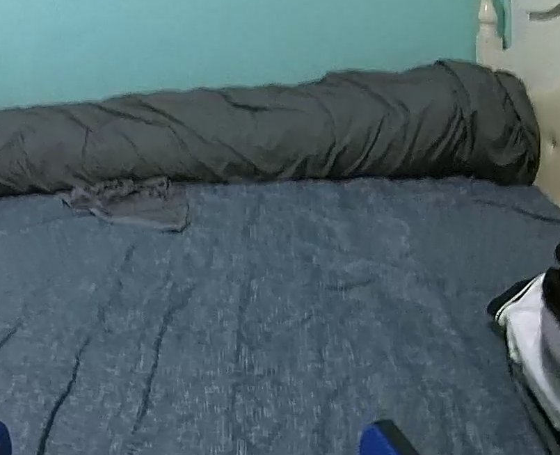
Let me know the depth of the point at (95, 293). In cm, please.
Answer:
64
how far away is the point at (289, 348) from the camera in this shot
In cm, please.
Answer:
54
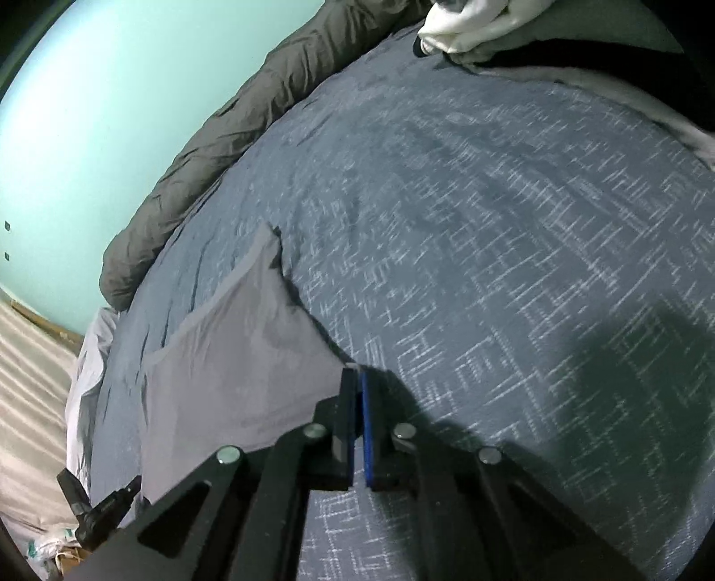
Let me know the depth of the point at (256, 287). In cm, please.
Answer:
24
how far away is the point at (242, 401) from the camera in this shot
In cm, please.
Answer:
18
